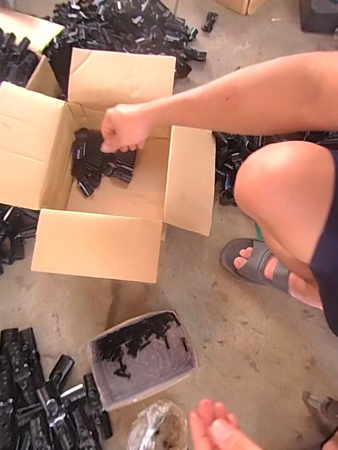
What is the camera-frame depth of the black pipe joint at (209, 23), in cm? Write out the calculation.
Edges: (214, 12), (205, 32)
True size across the view ~ 7.6 cm
Apparent size = sqrt((214 - 205)**2 + (32 - 12)**2) = 22 px
Focal length ~ 280 px
Depth = focal length * true size / apparent size = 280 * 7.6 / 22 = 96.7 cm
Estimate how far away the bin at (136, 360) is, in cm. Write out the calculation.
Edges: (92, 376), (189, 338)
True size across the view ~ 22.0 cm
Apparent size = sqrt((189 - 92)**2 + (376 - 338)**2) = 104 px
Depth = focal length * true size / apparent size = 280 * 22.0 / 104 = 59.2 cm
